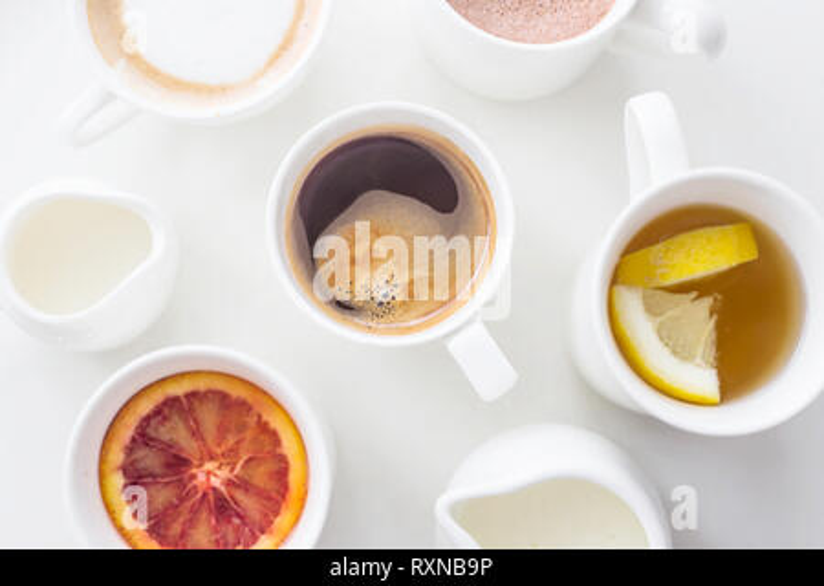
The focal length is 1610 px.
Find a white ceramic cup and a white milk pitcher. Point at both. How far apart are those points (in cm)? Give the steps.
White ceramic cup: at (467, 315), depth ≈ 53.2 cm
White milk pitcher: at (550, 495), depth ≈ 55.2 cm
Offset across the image ≈ 6.8 cm
Depth offset = 55.2 − 53.2 = 2.0 cm
Total distance = √(offset across the image² + depth offset²) = √(6.8² + 2.0²) = 7.1 cm
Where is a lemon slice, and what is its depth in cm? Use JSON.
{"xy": [689, 257], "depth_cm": 53.5}
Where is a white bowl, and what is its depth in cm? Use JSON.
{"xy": [158, 370], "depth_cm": 53.9}
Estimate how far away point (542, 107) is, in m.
0.59
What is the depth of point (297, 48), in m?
0.57
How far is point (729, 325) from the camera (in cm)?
55.5
